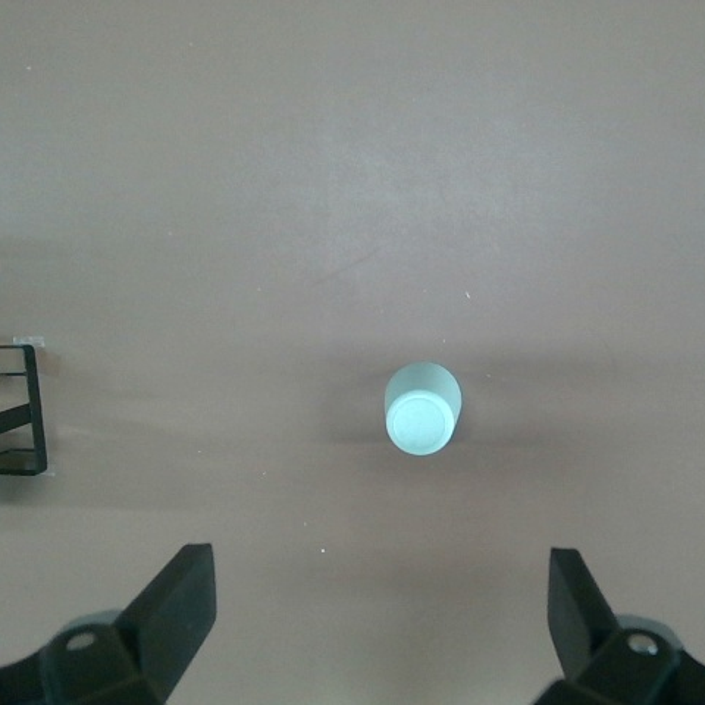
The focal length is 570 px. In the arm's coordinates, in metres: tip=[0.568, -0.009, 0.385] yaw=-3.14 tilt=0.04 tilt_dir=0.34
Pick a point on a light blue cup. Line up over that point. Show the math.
Light blue cup: pixel (423, 392)
Where the gripper would land: (423, 369)
Error right in the picture: about 0.002 m
Error up in the picture: about -0.011 m
Picture right, in the arm's axes = (cos(yaw), sin(yaw)) = (cos(-3.14), sin(-3.14)) = (-1.000, -0.002)
Picture up, in the arm's axes = (-sin(yaw), cos(yaw)) = (0.002, -1.000)
Move = error right * picture right + error up * picture up = 0.002 * (-1.000, -0.002) + (-0.011) * (0.002, -1.000) = (-0.002, 0.011) m
New position = tip + move = (0.568, -0.009) + (-0.002, 0.011) = (0.566, 0.002) m
Length of the move = sqrt((-0.002)^2 + 0.011^2) = 0.011 m
Lined up before the move (within 0.02 m)? 0.011 < 0.02, so yes
